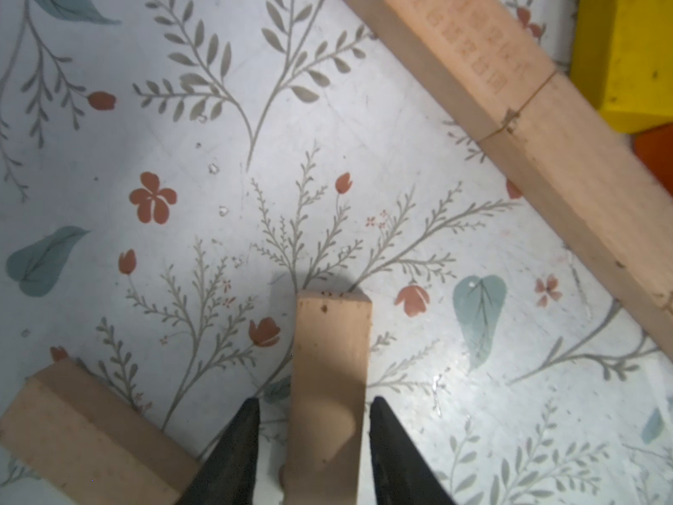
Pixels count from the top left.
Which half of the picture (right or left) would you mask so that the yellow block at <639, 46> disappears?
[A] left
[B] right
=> B
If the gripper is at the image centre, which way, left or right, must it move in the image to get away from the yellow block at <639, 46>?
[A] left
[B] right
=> A
